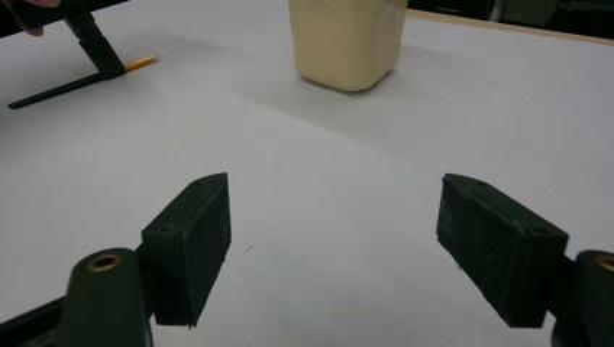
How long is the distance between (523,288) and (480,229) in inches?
0.64

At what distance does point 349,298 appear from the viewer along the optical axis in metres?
0.150

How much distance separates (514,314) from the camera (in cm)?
7.1

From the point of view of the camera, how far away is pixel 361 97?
28.0cm

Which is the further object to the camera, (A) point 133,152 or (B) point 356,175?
(A) point 133,152

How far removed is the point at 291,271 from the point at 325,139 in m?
0.111

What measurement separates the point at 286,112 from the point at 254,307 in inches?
6.61

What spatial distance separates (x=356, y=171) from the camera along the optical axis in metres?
0.213

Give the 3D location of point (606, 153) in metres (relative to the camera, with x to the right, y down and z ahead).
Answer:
(0.201, -0.013, 0.210)

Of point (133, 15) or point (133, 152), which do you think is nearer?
point (133, 152)

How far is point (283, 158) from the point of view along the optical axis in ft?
0.745

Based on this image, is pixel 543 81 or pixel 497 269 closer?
pixel 497 269

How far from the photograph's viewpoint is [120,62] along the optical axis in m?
0.332

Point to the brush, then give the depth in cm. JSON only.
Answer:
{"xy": [136, 64], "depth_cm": 35.0}

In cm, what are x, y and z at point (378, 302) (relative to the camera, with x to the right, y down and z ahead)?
(3.4, 6.1, 14.8)

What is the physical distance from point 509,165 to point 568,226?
51mm

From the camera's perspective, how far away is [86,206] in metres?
0.204

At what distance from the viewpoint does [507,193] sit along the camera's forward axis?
0.191 m
